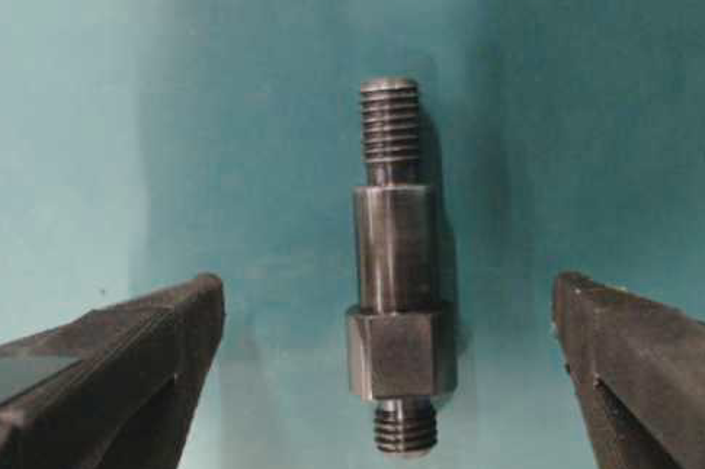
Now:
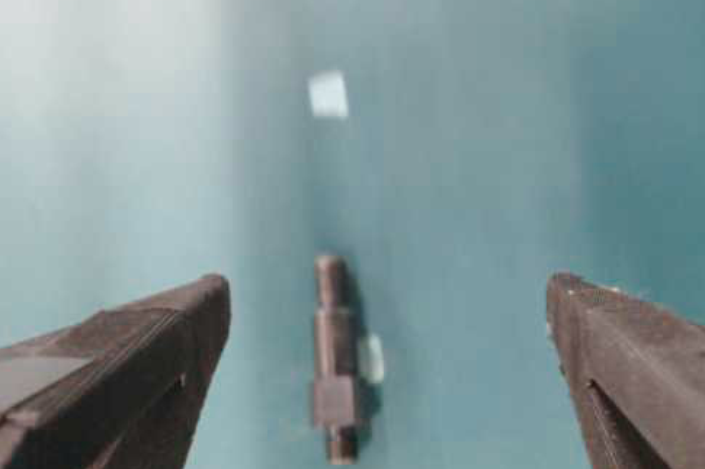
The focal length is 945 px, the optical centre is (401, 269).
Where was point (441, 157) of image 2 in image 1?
out of view
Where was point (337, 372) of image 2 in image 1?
[401, 305]
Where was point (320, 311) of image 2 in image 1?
[371, 187]
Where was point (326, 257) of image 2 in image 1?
[382, 83]
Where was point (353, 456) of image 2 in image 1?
[426, 444]
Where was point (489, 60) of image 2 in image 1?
out of view
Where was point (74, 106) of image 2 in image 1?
out of view
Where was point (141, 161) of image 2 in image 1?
out of view
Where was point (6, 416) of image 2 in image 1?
on the gripper
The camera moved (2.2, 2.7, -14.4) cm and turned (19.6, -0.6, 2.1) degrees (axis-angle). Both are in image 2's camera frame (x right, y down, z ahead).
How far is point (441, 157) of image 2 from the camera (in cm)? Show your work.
Same point in image 1: out of view, so can't triangulate
Depth by eye ≈ 31.6 cm
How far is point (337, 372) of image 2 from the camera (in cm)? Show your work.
Same point in image 1: (401, 305)
Lens distortion: small
With the camera's turn undone = (401, 305) rotated by (-19.6, 0.6, -2.1) degrees = (419, 646)
Shift in y = 646 − 372 = 274 px
Pixels from centre = 646 − 269 = 377 px
Depth = (focal length × move down − pixels from centre × move ahead) / shift = (945 × 2.7 − 377 × (-14.4)) / 274 = (2551.5 − (-5428.8)) / 274 = 7980.3 / 274 = 29.1 cm
